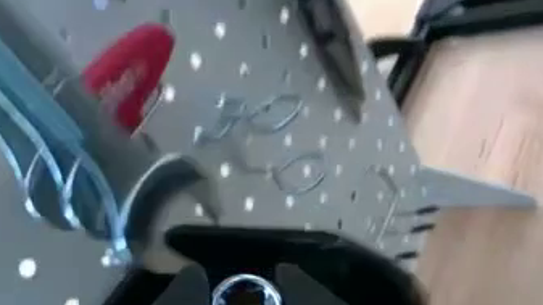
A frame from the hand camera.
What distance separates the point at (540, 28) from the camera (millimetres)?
~580 millimetres

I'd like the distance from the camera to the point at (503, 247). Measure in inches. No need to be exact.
~16 inches

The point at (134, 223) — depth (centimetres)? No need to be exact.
~12 centimetres

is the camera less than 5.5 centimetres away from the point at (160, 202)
no

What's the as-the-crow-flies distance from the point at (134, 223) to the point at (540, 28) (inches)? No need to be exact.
~22 inches

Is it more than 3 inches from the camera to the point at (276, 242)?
yes

